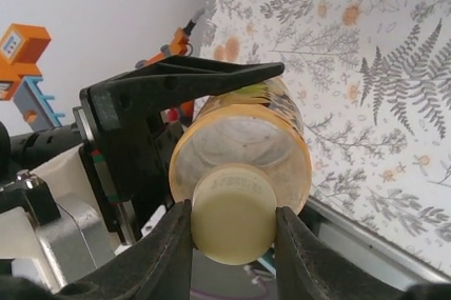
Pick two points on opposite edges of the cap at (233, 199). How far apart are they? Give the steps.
Real size ≈ 3.5 cm
Edges: (231, 264), (235, 164)
Size in the image = √((235 − 231)² + (264 − 164)²) = 100 px
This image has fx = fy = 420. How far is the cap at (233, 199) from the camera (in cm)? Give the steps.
Depth = focal length × real size ÷ size in the image = 420 × 3.5 ÷ 100 = 14.7 cm
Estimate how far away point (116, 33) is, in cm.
69.9
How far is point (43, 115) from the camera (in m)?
0.671
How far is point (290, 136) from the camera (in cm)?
17.5
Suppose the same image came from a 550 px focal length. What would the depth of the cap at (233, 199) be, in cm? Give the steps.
Depth = focal length × real size ÷ size in the image = 550 × 3.5 ÷ 100 = 19.2 cm
